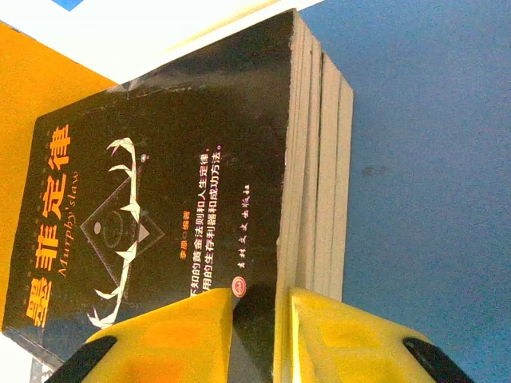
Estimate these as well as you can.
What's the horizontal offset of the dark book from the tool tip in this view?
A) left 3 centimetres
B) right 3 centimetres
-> A) left 3 centimetres
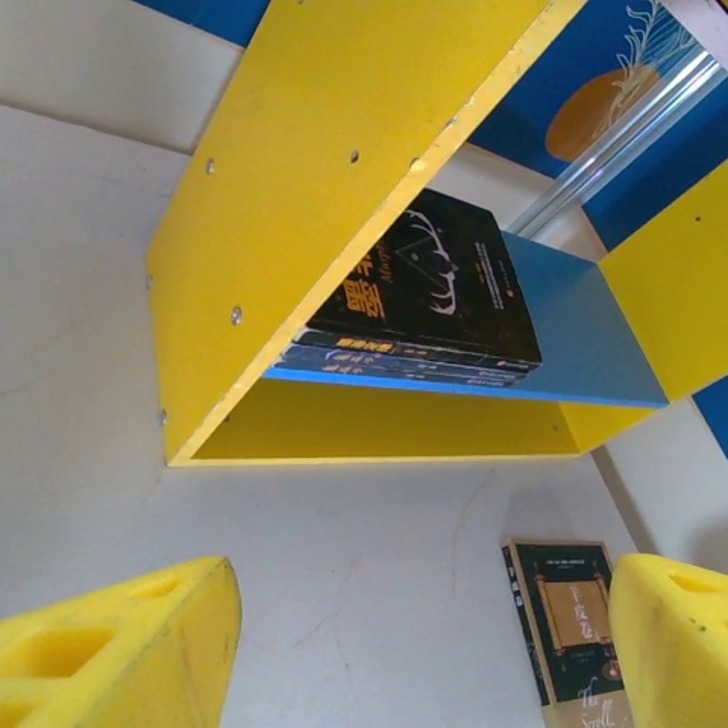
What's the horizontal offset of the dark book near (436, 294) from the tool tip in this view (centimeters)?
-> Right 1 centimetre.
